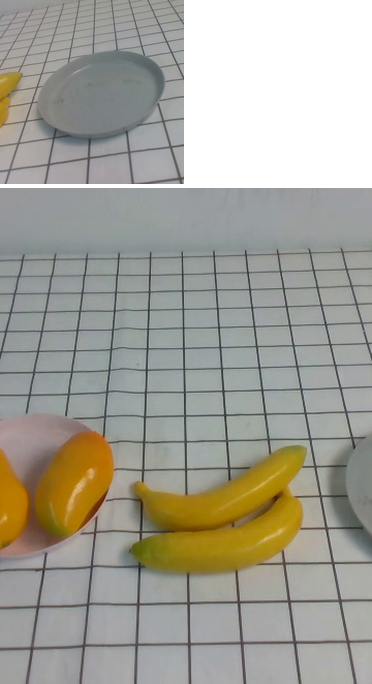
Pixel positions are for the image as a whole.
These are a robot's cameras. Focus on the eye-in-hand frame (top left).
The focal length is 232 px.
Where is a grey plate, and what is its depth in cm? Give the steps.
Pixel: (100, 96)
Endpoints: (38, 110), (164, 79)
Size in the image = sqrt((164 - 38)^2 + (110 - 79)^2) = 130 px
Actual size ≈ 18.7 cm
Depth = focal length * actual size / size in the image = 232 * 18.7 / 130 = 33.4 cm
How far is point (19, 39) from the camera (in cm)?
56.8
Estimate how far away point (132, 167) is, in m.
0.259
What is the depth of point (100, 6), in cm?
64.7
